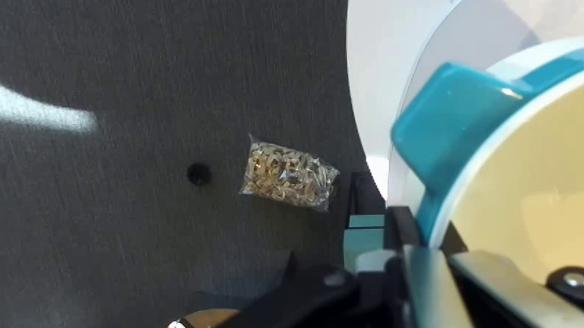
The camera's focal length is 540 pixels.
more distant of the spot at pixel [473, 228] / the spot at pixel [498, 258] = The spot at pixel [473, 228].
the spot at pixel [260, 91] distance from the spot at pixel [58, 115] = 0.63 m.
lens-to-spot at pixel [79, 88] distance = 1.61 m.
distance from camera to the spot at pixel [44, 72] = 1.61 m.
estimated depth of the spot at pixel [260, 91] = 1.52 m.
